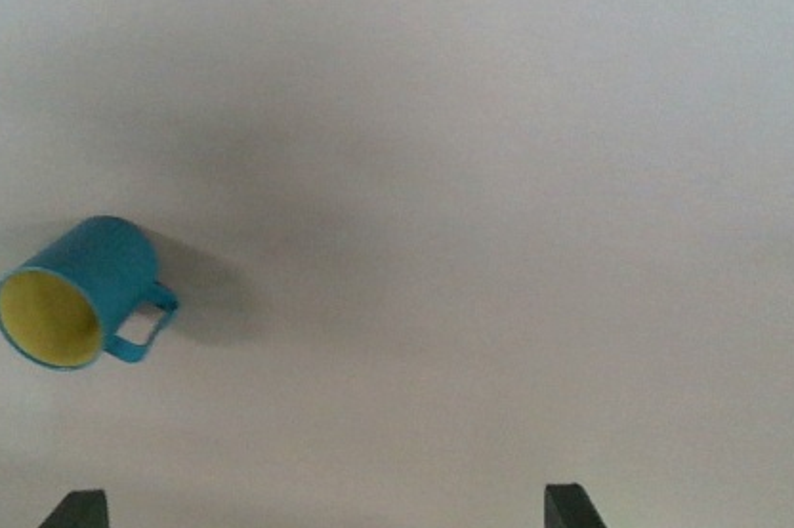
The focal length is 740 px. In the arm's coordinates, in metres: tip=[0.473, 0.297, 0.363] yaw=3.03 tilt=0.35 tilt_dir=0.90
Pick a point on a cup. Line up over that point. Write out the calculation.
Cup: pixel (63, 305)
Where the gripper would land: (460, 102)
Offset right in the picture ~ -0.270 m
Offset up in the picture ~ -0.136 m
Picture right, in the arm's axes = (cos(yaw), sin(yaw)) = (cos(3.03), sin(3.03)) = (-0.994, 0.111)
Picture up, in the arm's axes = (-sin(yaw), cos(yaw)) = (-0.111, -0.994)
Move = offset right * picture right + offset up * picture up = -0.270 * (-0.994, 0.111) + (-0.136) * (-0.111, -0.994) = (0.283, 0.105) m
Target = tip + move = (0.473, 0.297) + (0.283, 0.105) = (0.756, 0.402) m
Distance to move = sqrt(0.283**2 + 0.105**2) = 0.302 m
Lined up before moving (within 0.02 m)? 0.302 >= 0.02, so no
